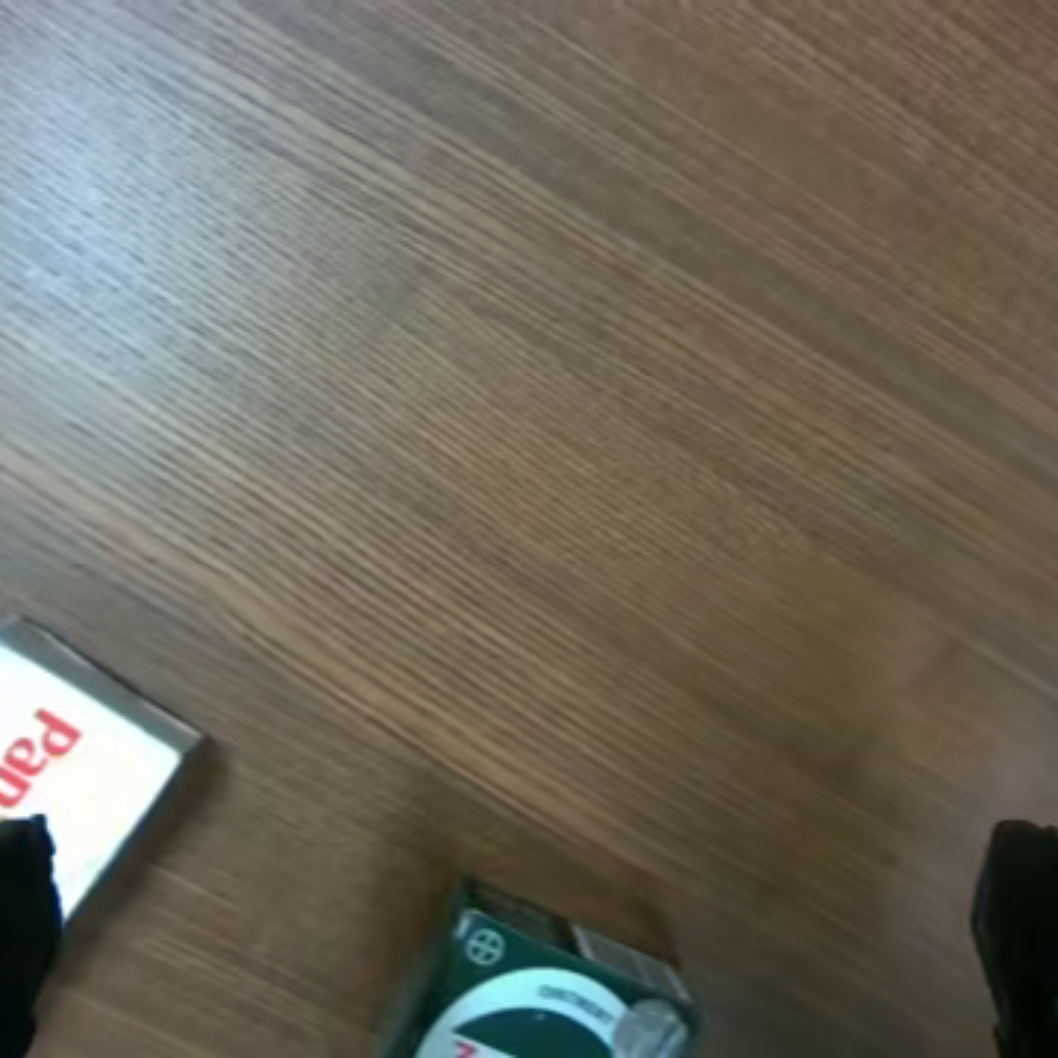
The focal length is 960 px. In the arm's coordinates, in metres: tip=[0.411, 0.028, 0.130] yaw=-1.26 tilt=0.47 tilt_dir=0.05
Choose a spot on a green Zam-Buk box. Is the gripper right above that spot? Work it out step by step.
Green Zam-Buk box: at (530, 988)
Spot straight below the gripper: (444, 663)
Offset right in the picture ≈ 0.019 m
Offset up in the picture ≈ -0.069 m
Picture right, in the arm's axes = (cos(yaw), sin(yaw)) = (cos(-1.26), sin(-1.26)) = (0.306, -0.952)
Picture up, in the arm's axes = (-sin(yaw), cos(yaw)) = (0.952, 0.306)
Move = offset right * picture right + offset up * picture up = 0.019 * (0.306, -0.952) + (-0.069) * (0.952, 0.306) = (-0.060, -0.039) m
Goal = tip + move = (0.411, 0.028) + (-0.060, -0.039) = (0.351, -0.011) m
Length of the move = sqrt((-0.060)^2 + (-0.039)^2) = 0.072 m
Lined up (within 0.02 m)? 0.072 >= 0.02, so no
